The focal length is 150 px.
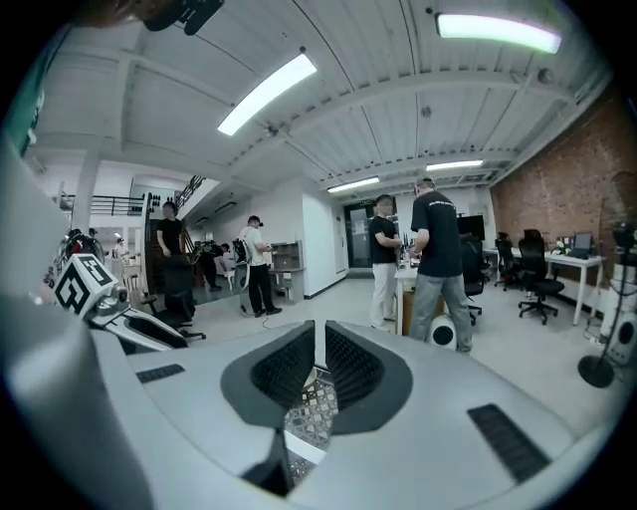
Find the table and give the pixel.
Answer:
[314,413]

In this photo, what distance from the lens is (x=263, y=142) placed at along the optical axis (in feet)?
6.791

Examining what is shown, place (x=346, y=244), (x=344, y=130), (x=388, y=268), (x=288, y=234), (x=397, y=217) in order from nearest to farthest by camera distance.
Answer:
(x=388, y=268) < (x=344, y=130) < (x=288, y=234) < (x=397, y=217) < (x=346, y=244)

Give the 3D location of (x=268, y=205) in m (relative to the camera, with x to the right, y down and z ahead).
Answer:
(-1.476, -1.212, 3.918)

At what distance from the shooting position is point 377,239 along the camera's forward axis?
1.730 metres

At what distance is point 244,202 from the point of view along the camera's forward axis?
14.739ft

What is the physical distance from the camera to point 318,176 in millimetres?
3692

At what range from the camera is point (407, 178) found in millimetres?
3498

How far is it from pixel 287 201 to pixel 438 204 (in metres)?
3.263

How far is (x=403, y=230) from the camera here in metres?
4.483

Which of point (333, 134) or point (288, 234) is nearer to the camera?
point (333, 134)

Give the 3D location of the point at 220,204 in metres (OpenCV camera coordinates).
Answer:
(-3.519, -1.562, 4.528)

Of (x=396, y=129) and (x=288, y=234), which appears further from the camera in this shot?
(x=288, y=234)

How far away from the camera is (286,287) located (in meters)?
3.135

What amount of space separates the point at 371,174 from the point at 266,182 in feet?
8.861

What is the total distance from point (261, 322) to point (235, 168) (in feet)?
9.544

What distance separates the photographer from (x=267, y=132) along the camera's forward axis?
1499mm

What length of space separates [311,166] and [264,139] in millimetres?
1304
